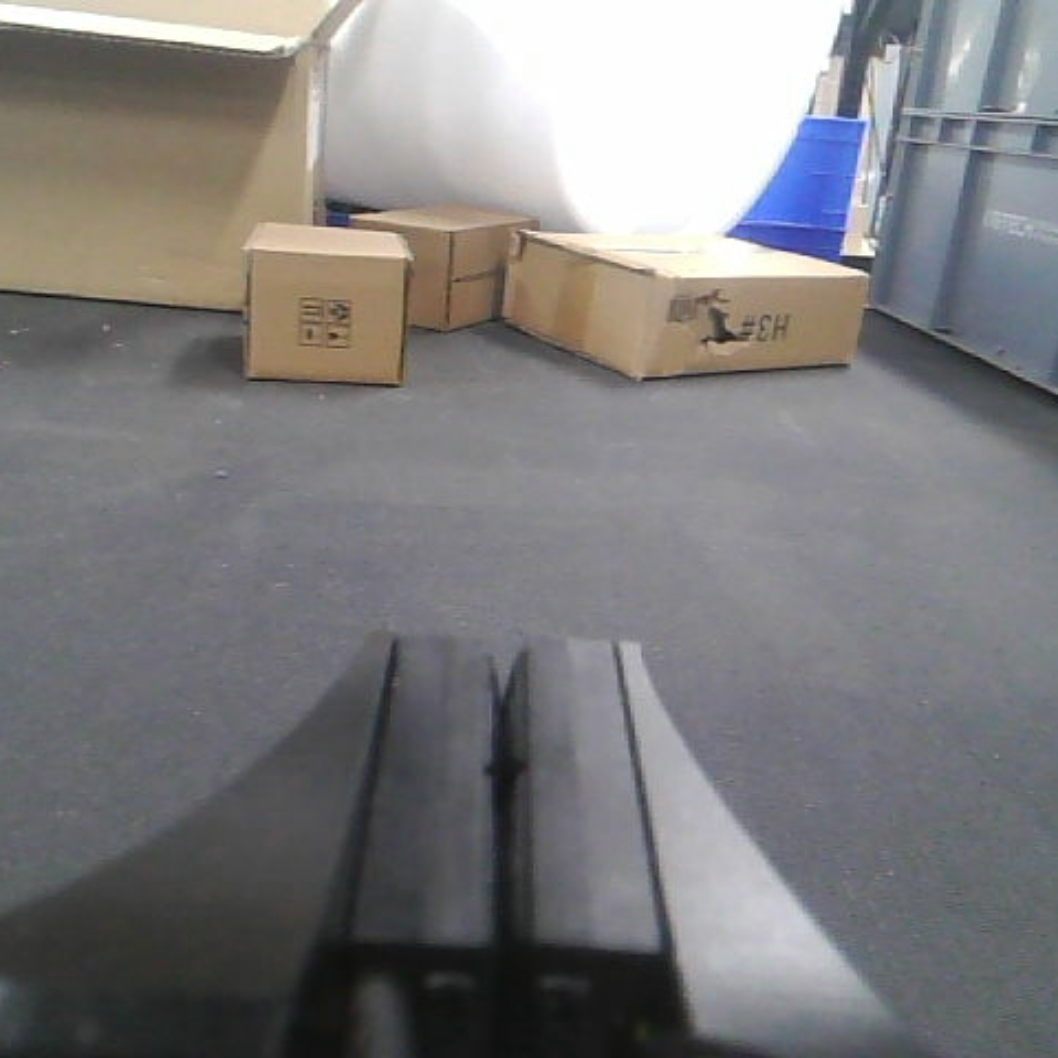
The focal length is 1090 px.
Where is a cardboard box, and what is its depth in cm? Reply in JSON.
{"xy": [653, 307], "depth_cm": 86.4}
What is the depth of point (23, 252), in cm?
96.7
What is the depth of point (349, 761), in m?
0.092
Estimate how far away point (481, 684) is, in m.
0.105
